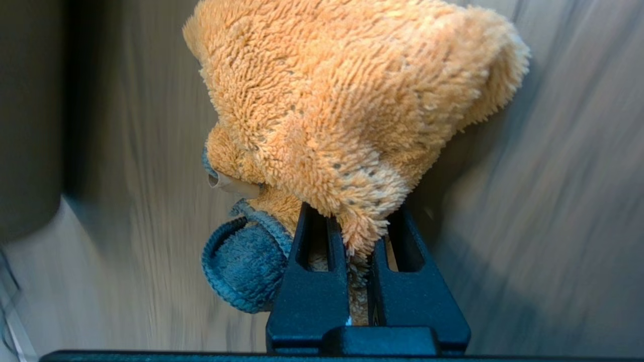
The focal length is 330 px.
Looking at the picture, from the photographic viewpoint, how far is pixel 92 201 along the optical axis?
355mm

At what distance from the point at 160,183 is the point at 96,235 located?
0.20 meters

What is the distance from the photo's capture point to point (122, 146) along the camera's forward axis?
0.888 feet

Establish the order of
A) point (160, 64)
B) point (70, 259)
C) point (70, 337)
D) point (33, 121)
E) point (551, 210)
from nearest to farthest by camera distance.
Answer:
point (551, 210) < point (160, 64) < point (33, 121) < point (70, 259) < point (70, 337)

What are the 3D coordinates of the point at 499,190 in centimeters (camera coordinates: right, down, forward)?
(6.1, 0.3, 11.2)

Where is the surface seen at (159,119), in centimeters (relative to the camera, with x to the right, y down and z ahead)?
(-11.4, -4.4, 22.3)

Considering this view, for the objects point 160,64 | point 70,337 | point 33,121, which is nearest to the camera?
point 160,64

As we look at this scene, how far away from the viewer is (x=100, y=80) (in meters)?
0.26

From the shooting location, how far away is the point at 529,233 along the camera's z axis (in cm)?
10.9

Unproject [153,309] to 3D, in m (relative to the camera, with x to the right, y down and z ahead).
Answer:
(-0.171, 0.127, 0.321)

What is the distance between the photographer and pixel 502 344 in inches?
4.93

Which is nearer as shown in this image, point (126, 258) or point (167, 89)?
point (167, 89)

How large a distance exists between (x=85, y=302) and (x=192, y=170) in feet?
1.46

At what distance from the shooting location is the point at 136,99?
0.23 metres

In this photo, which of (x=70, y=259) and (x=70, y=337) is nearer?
(x=70, y=259)

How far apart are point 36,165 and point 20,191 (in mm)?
27

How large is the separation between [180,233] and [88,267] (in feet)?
0.95

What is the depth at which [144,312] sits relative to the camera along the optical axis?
0.34 meters

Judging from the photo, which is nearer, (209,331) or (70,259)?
(209,331)

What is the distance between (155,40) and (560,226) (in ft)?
0.77

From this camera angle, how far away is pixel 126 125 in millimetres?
255

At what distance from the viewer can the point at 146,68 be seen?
0.708ft

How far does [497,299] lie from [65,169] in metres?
0.46
